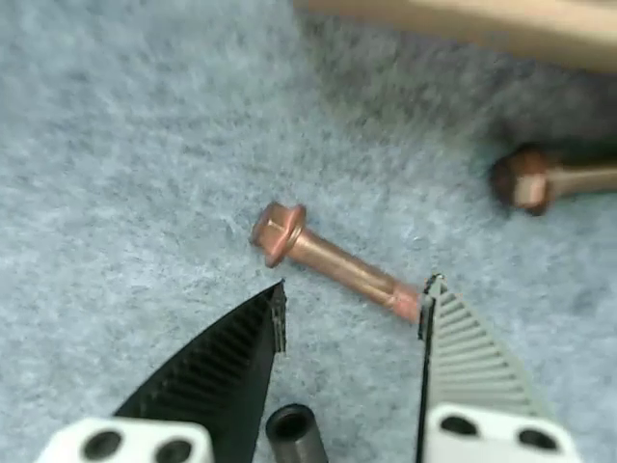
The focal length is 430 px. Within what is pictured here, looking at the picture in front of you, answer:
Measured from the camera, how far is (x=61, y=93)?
0.123 meters

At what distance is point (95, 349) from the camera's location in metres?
0.152

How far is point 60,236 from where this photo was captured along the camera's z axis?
138 mm

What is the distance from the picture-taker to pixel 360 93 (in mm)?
122

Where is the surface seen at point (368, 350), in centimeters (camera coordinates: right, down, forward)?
(2.1, 4.2, 15.1)

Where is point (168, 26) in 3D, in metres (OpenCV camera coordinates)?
(-0.037, -0.055, 0.117)

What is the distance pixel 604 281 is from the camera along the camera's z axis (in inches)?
5.55

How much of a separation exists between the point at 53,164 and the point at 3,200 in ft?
0.069

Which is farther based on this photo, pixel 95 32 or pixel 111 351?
pixel 111 351

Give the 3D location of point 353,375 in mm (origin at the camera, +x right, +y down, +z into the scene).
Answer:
(16, 52, 155)

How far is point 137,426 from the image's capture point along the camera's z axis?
7.4cm

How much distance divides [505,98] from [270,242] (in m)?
0.078

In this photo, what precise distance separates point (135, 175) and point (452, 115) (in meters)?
0.094

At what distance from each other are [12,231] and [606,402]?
213mm

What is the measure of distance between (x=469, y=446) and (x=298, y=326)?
0.273ft

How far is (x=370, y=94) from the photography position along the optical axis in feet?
0.400

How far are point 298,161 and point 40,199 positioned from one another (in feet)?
0.261

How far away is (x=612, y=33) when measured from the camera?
0.070 metres

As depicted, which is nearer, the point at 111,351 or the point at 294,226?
the point at 294,226

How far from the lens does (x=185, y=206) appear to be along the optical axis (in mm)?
134
